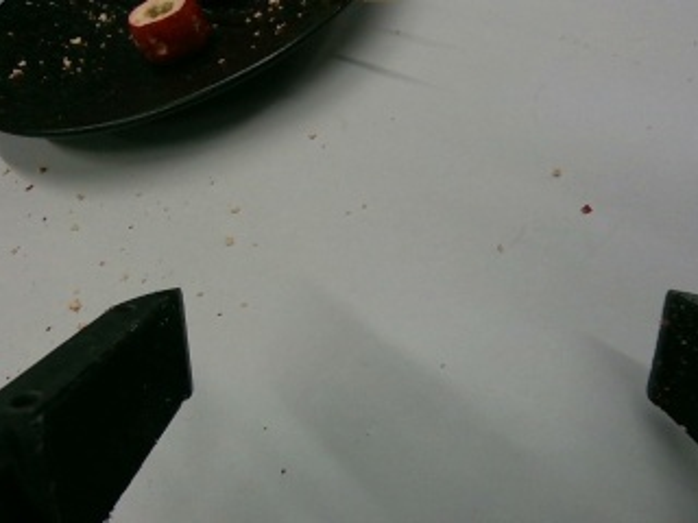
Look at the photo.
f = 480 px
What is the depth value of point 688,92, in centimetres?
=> 13.9 centimetres.
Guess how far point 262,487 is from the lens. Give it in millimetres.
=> 108 millimetres.
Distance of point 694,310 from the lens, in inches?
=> 2.8 inches.
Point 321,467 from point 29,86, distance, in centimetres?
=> 21.3 centimetres.
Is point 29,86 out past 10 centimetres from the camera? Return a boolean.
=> True
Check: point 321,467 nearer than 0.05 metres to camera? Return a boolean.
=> False
